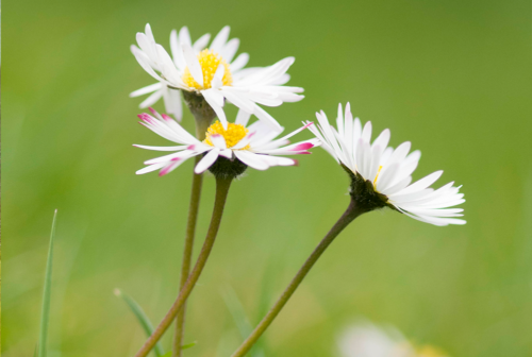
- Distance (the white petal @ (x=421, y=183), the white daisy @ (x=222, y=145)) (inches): 1.1
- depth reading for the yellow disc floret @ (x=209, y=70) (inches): 4.4
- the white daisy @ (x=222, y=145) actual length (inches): 0.9
